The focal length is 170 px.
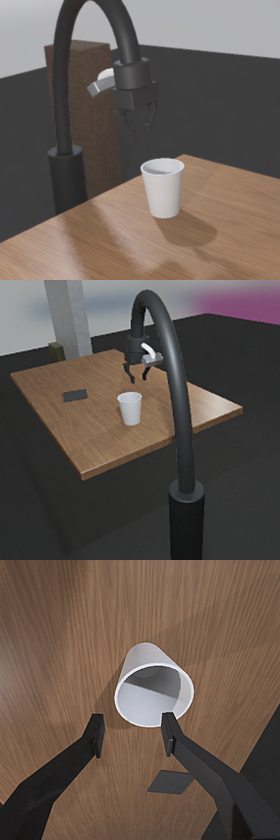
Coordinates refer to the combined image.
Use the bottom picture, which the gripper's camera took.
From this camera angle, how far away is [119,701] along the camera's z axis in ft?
0.62

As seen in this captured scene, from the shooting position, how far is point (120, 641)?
0.24 metres

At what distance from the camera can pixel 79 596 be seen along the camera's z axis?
19.8 centimetres

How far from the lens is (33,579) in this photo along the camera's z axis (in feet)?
0.60

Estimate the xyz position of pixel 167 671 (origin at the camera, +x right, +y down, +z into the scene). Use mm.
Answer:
(39, -42, 240)

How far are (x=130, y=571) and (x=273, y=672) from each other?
27.9 centimetres

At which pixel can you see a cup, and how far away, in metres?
(152,687), 0.253 metres

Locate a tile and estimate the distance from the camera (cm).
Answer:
(171, 782), 47.5 cm

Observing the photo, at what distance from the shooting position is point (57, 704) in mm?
295

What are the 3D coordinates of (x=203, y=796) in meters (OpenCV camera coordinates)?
(0.194, 0.291, 0.548)

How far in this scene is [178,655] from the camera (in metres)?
0.26

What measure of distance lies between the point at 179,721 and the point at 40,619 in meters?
0.29

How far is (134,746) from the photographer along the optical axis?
380 mm

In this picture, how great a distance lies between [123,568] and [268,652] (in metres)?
0.25

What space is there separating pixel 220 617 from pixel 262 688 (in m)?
0.17

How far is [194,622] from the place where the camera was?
0.23 m
